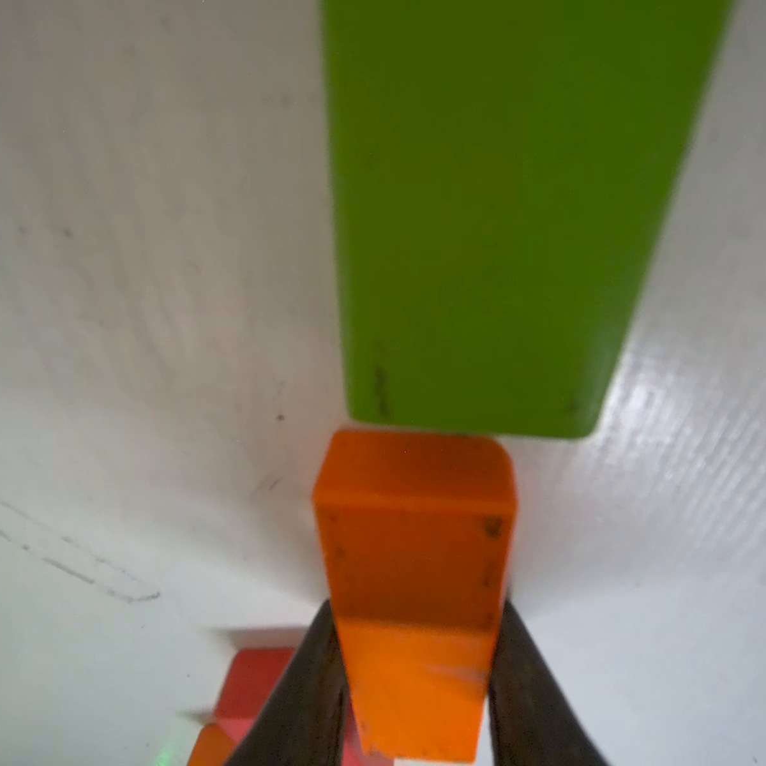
From the end effector fingertips to the red block near column 256, row 668 it is 0.05 meters.
To land the fingertips on the orange block near column 401, row 583, translate the gripper 0.00 meters left, 0.03 meters up and 0.01 meters back.
